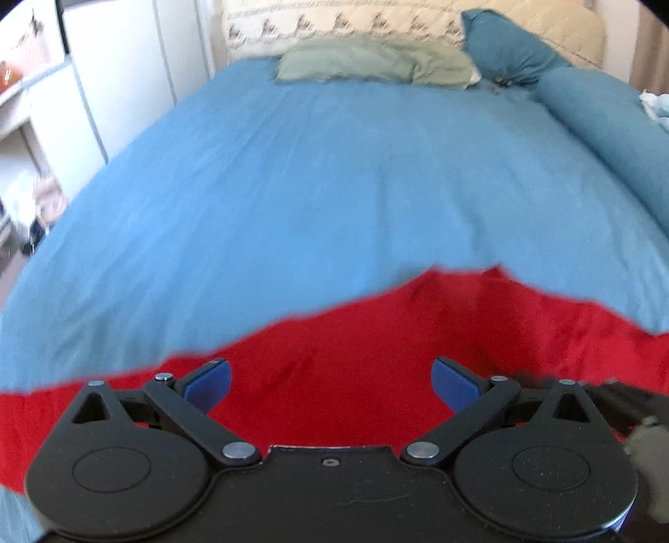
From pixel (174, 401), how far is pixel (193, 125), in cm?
68.3 centimetres.
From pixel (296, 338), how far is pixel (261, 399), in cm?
5.7 centimetres.
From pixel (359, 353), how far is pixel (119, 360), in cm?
22.2 centimetres.
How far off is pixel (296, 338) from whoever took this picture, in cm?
24.5 centimetres.
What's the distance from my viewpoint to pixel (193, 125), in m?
0.565 metres.
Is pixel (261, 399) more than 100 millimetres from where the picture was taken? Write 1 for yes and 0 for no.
1
